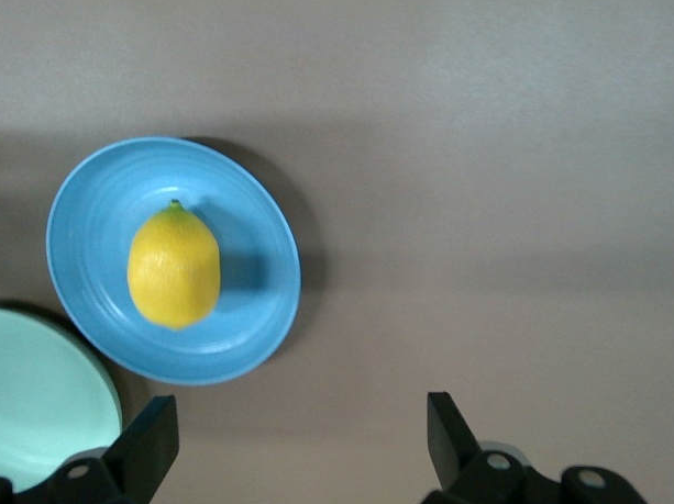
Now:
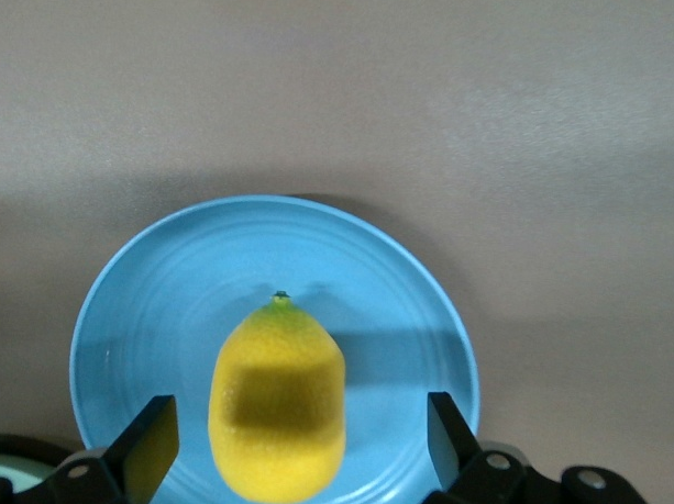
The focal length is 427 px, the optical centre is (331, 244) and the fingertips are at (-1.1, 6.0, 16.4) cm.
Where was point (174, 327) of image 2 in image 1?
[115, 226]
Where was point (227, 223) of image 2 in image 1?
[143, 155]
